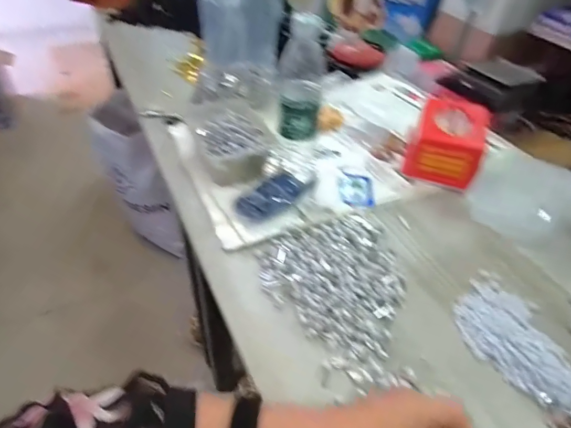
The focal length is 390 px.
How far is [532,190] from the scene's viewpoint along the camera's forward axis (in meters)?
0.623

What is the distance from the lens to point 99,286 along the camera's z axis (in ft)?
4.398

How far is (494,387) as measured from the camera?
0.408 metres

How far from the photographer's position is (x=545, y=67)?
1757mm

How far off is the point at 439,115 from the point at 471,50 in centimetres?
154.3

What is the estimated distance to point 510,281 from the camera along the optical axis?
498 mm

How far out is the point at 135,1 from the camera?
1.082 m

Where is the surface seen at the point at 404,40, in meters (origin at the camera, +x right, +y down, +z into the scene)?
(0.686, -1.009, 2.305)

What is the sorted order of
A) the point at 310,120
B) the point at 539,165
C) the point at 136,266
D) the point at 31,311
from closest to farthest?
1. the point at 310,120
2. the point at 539,165
3. the point at 31,311
4. the point at 136,266

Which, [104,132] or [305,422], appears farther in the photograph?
[104,132]

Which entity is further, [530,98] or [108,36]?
[530,98]

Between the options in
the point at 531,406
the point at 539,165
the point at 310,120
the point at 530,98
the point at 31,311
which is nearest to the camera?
the point at 531,406

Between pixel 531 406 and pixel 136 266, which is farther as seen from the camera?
pixel 136 266

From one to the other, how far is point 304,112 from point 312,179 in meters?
0.105

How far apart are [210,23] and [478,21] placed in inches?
67.13

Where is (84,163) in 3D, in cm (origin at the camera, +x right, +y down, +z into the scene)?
(-63.4, -15.8, 117.6)

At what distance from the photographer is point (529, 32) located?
172.8 centimetres

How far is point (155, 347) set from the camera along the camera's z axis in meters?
1.463

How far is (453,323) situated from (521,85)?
1.797 metres

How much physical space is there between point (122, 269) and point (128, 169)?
0.438m

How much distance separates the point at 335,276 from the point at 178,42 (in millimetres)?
943

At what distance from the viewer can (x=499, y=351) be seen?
42.8cm

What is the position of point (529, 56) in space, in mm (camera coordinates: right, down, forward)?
(1059, -689, 1778)
